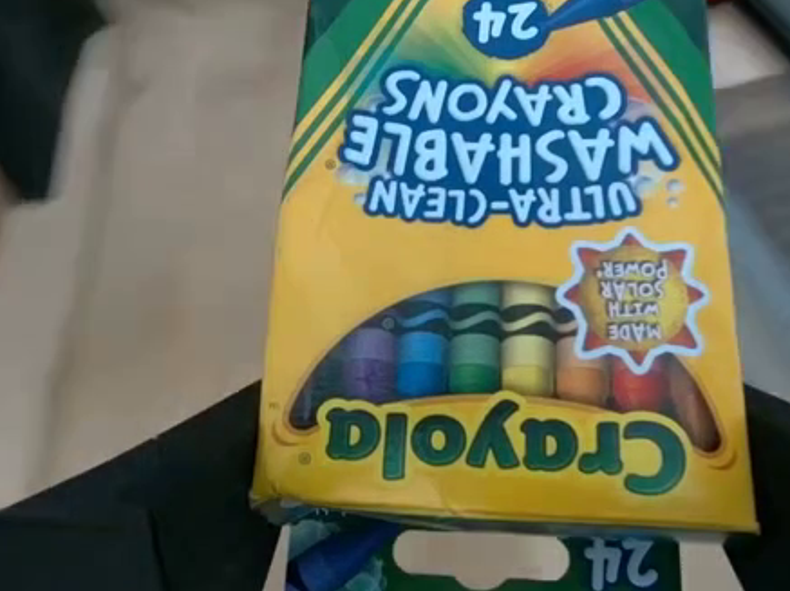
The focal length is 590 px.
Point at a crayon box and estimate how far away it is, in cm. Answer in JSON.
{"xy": [505, 391], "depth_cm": 8.1}
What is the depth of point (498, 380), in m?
0.08
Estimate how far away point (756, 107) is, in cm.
38.2
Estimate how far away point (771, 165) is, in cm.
36.5
